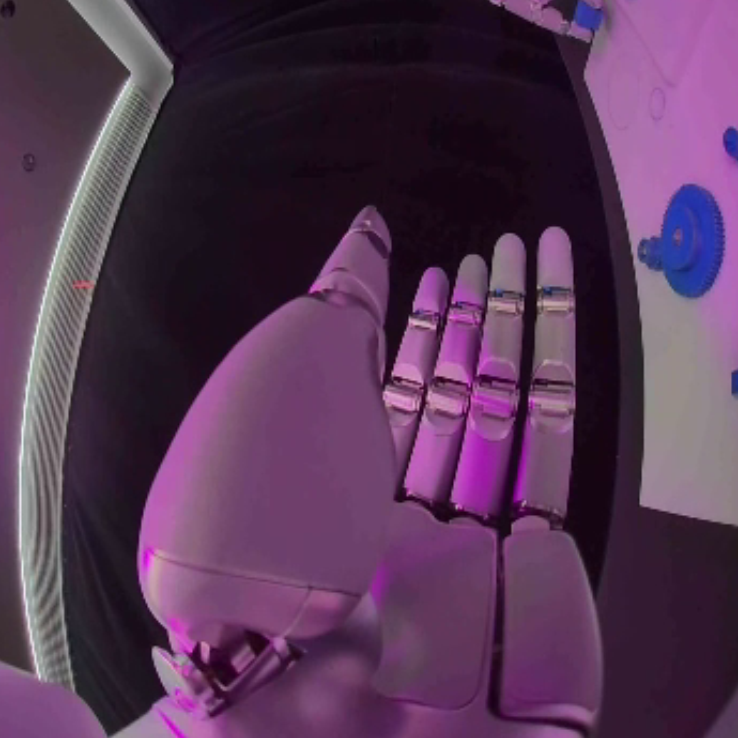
Say how far the surface at column 364, row 26 is from the surface at column 379, row 75.
Answer: I'd say 8.8 inches.
Depth-wise, the surface at column 146, row 274 or the surface at column 251, row 300: which comes first?
Answer: The surface at column 251, row 300 is closer.
distance from camera to the surface at column 249, row 108?
Answer: 27.6 inches, roughly.
